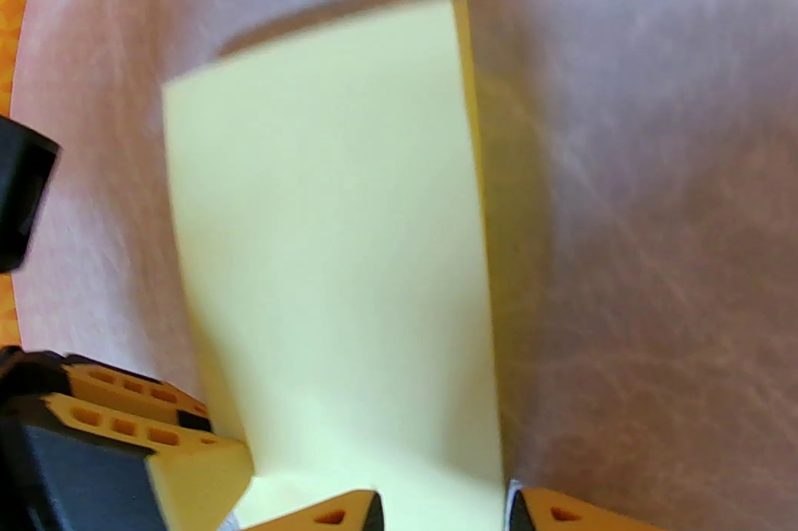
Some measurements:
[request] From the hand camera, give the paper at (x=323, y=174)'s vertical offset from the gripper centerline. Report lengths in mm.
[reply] Looks like 48 millimeters up.
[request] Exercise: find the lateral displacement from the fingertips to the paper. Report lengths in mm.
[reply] Estimate: 27 millimeters to the left.
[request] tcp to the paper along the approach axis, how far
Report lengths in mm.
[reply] Something like 46 millimeters.
